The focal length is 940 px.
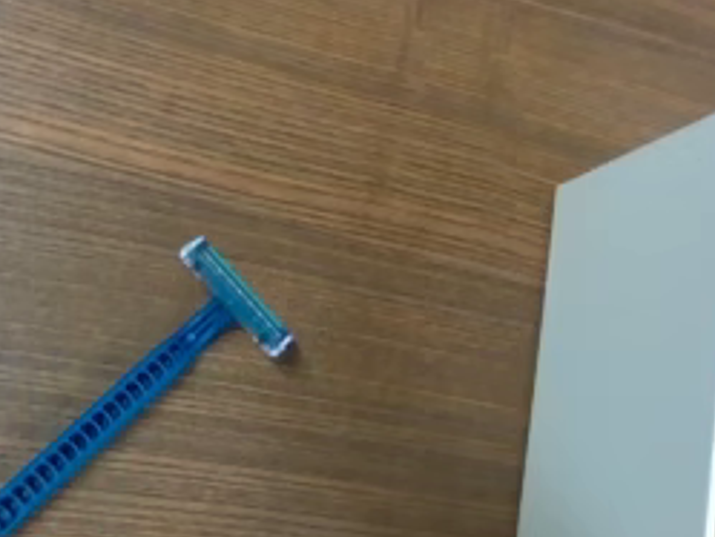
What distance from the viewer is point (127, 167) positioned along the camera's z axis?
11.76 inches

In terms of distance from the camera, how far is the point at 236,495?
0.292 m

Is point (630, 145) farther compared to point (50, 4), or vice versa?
point (630, 145)

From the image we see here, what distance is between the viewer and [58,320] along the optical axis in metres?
0.285

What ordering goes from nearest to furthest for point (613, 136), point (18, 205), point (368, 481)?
point (18, 205) < point (368, 481) < point (613, 136)

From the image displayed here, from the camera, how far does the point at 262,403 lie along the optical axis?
300 millimetres

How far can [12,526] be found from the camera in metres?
0.265

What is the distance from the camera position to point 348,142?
0.324 meters

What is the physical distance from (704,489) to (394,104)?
168 mm

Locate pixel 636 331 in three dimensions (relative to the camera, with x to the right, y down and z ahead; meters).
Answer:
(0.081, 0.019, 0.273)

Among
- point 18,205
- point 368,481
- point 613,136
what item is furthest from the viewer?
point 613,136

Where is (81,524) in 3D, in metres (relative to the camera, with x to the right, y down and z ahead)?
(-0.084, 0.077, 0.277)

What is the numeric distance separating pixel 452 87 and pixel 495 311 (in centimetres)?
8.2

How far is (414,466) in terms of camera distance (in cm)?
31.2

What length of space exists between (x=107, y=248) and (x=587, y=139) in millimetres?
180

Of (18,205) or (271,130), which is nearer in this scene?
(18,205)

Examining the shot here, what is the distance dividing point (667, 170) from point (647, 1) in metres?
0.127

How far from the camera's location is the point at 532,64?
35.2 centimetres

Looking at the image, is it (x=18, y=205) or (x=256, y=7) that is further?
(x=256, y=7)

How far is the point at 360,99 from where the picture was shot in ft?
1.075

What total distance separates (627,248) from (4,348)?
19.2 centimetres

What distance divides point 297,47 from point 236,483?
0.487 ft

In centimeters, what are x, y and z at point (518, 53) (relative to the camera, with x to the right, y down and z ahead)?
(5.9, -7.9, 35.1)
